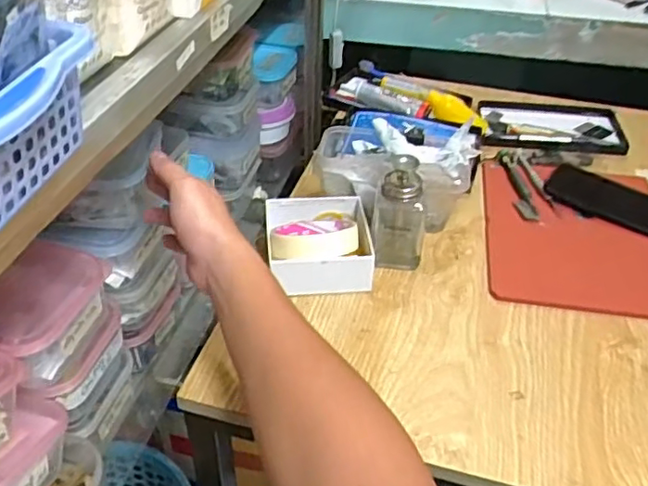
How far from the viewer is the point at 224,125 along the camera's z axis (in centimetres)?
87.8

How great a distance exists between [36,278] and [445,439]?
398 mm

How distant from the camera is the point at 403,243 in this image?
64.0cm

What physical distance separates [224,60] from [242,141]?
130mm

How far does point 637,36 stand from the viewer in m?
1.20

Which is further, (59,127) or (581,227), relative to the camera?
(581,227)

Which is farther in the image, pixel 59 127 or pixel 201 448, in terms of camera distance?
pixel 201 448

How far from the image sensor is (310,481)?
0.39m

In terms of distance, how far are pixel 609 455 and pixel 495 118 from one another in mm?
491

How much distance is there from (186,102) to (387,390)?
516 mm

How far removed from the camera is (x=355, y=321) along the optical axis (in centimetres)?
59.7

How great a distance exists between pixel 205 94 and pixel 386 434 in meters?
0.58

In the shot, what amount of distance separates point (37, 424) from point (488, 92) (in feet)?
2.30

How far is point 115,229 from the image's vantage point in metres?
0.64

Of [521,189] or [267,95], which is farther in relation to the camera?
[267,95]

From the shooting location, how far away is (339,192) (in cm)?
67.3

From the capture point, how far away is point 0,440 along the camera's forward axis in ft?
1.66

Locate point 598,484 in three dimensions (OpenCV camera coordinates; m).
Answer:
(0.203, 0.178, 0.470)

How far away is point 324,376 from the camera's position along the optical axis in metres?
0.41

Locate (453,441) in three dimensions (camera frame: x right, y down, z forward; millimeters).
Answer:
(102, 156, 500)

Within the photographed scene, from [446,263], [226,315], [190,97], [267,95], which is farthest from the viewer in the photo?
[267,95]

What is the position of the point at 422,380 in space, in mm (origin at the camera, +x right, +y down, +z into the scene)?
(84, 118, 544)

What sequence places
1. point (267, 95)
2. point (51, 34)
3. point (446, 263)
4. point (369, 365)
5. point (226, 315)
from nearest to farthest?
point (51, 34) → point (226, 315) → point (369, 365) → point (446, 263) → point (267, 95)
